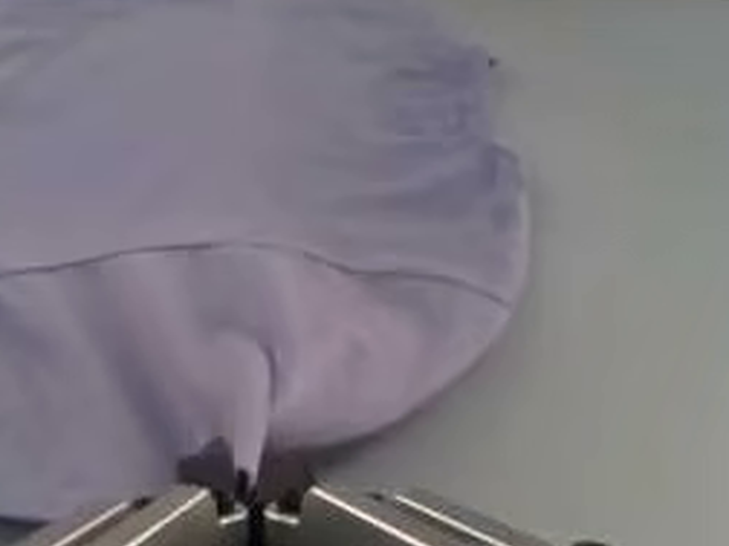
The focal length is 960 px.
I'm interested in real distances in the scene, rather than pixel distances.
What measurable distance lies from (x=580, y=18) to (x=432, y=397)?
41.9 centimetres

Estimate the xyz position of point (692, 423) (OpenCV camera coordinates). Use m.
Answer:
(0.105, 0.049, 0.330)

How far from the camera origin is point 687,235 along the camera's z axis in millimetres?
437

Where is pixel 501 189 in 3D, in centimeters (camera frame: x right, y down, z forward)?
(5.8, -3.7, 43.5)

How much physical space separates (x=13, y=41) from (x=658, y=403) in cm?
40.8

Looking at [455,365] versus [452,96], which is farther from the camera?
[452,96]

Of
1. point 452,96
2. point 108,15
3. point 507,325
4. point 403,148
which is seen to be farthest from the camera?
point 108,15

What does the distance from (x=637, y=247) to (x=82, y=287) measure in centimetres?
23.2

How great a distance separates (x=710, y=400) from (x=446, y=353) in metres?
0.09

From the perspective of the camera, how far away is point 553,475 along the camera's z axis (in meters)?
0.30

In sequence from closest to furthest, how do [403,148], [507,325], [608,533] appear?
[608,533], [507,325], [403,148]

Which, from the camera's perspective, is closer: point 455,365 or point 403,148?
point 455,365

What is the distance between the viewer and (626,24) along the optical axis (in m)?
0.67

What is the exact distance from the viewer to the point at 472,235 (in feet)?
1.33

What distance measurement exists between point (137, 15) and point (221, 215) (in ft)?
0.84

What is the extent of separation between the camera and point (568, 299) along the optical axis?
1.262ft

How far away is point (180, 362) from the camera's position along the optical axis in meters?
0.30

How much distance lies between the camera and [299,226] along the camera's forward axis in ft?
1.30

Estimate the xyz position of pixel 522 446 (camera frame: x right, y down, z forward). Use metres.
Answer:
(0.048, 0.054, 0.312)

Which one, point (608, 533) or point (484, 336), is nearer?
point (608, 533)

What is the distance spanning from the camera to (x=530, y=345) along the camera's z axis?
1.170ft

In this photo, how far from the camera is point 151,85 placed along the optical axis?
1.665 ft

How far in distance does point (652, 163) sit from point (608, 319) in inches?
5.63
